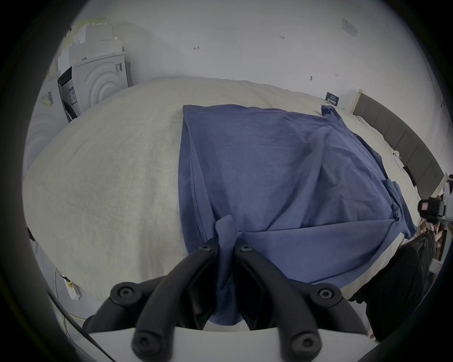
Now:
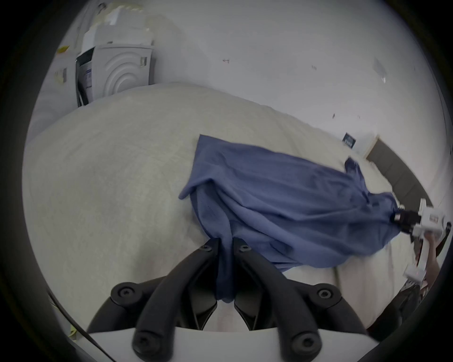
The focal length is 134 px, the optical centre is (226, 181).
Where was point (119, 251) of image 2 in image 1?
[131, 181]
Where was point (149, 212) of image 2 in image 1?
[153, 153]
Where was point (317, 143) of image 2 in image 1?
[294, 101]
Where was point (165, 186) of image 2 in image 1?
[162, 138]
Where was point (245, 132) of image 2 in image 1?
[222, 99]
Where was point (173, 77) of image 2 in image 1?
[150, 75]
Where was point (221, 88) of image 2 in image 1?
[198, 74]
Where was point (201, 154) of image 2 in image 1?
[186, 116]
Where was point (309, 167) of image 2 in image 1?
[281, 114]
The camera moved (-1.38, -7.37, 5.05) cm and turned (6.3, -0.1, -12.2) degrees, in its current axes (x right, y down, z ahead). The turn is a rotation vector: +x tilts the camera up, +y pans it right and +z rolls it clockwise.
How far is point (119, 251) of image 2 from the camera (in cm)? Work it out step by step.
Match in image 1: (131, 181)
Lens distortion: too large to triangulate
Depth by eye ≈ 8.6 cm
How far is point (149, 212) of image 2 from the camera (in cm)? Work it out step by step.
Match in image 1: (153, 153)
Lens distortion: too large to triangulate
Depth by eye ≈ 12.4 cm
